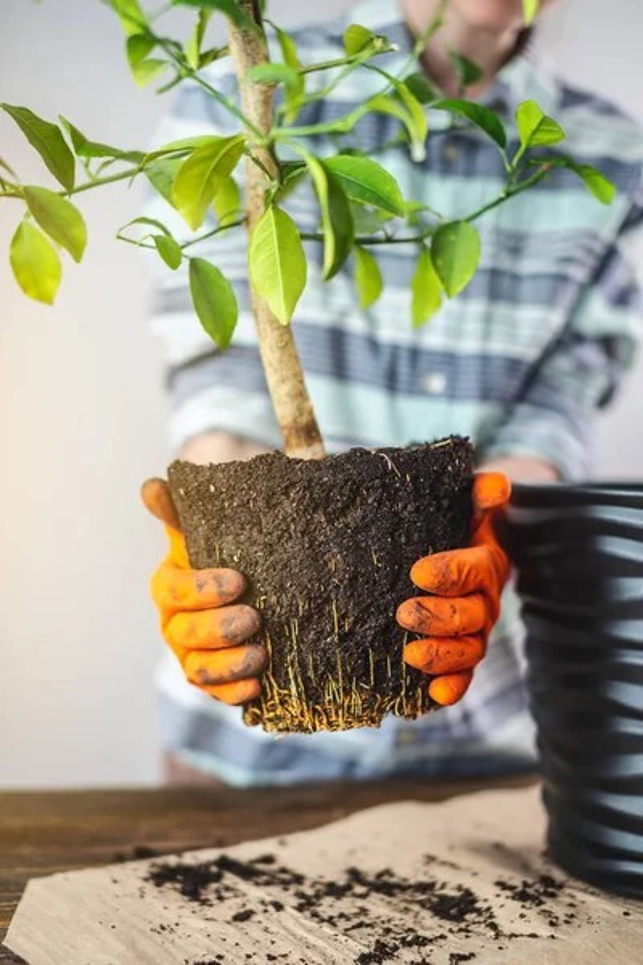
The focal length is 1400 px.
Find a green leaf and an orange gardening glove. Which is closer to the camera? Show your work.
Green leaf: pixel (331, 216), depth ≈ 66.7 cm
Orange gardening glove: pixel (458, 599), depth ≈ 84.2 cm
Comparison: 66.7 < 84.2
Closer: green leaf
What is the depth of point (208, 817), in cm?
106.8
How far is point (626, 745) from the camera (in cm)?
85.2
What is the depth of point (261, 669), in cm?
82.9
